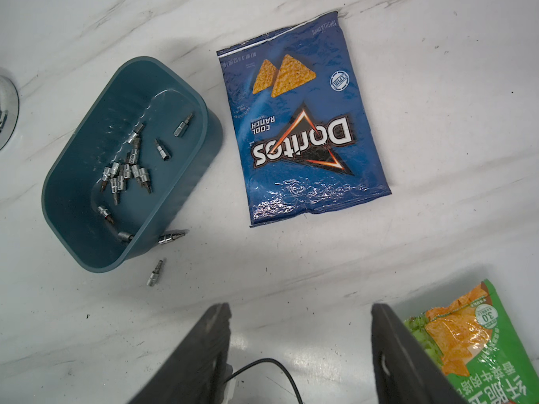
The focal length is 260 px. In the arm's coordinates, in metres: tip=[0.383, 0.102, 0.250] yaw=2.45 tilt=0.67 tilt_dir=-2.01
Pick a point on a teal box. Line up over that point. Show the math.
Teal box: at (194, 178)
Going straight down, the gripper lands at: (340, 250)
Error right in the picture ≈ -0.188 m
Error up in the picture ≈ 0.082 m
Picture right, in the arm's axes = (cos(yaw), sin(yaw)) = (cos(2.45), sin(2.45)) = (-0.770, 0.638)
Picture up, in the arm's axes = (-sin(yaw), cos(yaw)) = (-0.638, -0.770)
Move = error right × picture right + error up × picture up = -0.188 × (-0.770, 0.638) + 0.082 × (-0.638, -0.770) = (0.092, -0.183) m
Target = tip + move = (0.383, 0.102) + (0.092, -0.183) = (0.475, -0.081) m
Distance to move = √(0.092² + (-0.183)²) = 0.205 m
Lined up before the move (within 0.02 m)? 0.205 ≥ 0.02, so no
